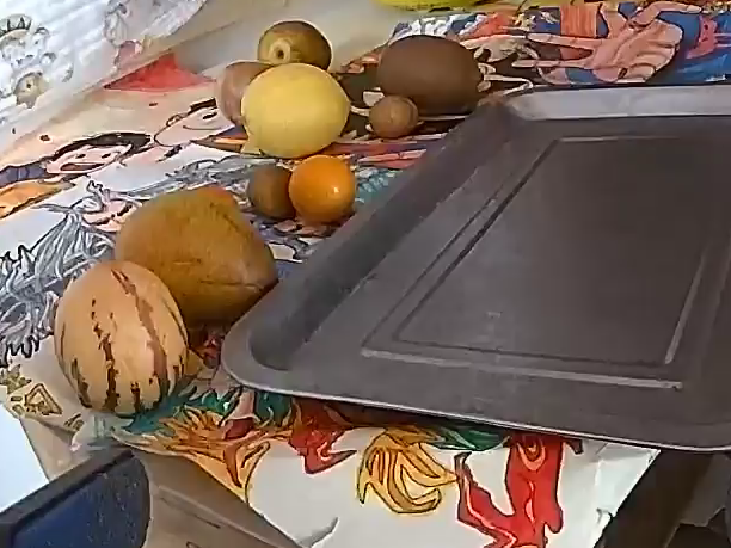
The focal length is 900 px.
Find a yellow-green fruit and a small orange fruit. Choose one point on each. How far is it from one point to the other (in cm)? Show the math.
Yellow-green fruit: at (296, 105), depth: about 49.5 cm
Small orange fruit: at (323, 180), depth: about 42.0 cm
Gap across the image: about 5.4 cm
Depth gap = 49.5 - 42.0 = 7.5 cm
Straight-line distance = sqrt(gap across the image^2 + depth gap^2) = sqrt(5.4^2 + 7.5^2) = 9.2 cm
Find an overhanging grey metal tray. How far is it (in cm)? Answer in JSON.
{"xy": [602, 262], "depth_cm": 34.8}
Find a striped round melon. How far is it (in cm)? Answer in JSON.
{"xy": [124, 353], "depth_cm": 28.9}
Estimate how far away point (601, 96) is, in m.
0.494
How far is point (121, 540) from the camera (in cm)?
11.4
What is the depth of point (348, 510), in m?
0.231
